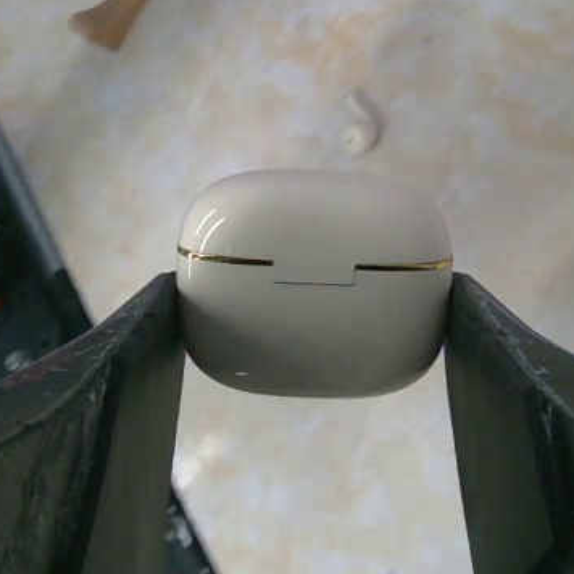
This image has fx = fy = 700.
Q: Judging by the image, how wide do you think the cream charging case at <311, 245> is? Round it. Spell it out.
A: five centimetres
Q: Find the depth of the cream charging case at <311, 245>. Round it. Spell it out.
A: thirteen centimetres
